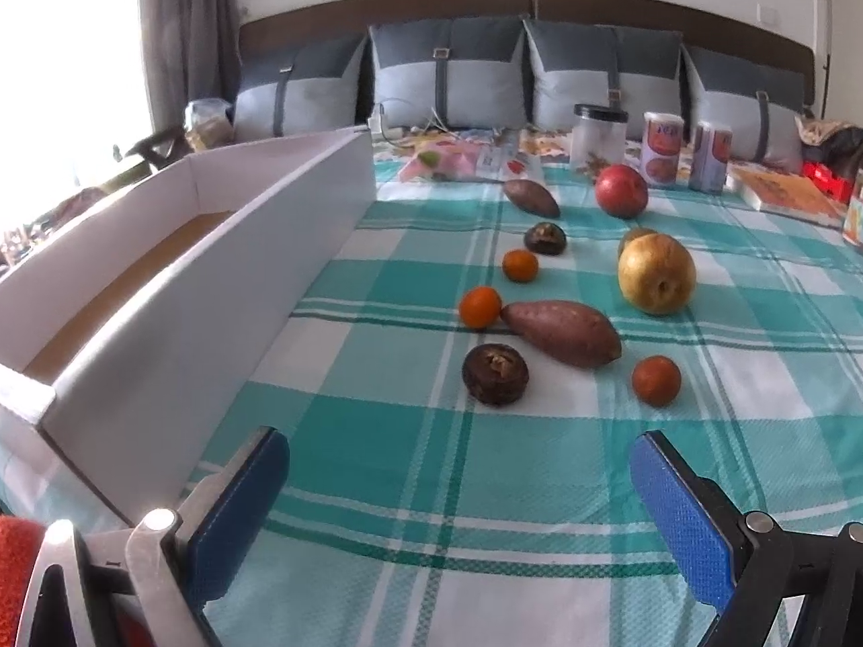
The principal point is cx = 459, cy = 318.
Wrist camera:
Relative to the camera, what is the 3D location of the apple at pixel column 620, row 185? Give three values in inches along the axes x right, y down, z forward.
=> 7.8, -6.1, 17.9
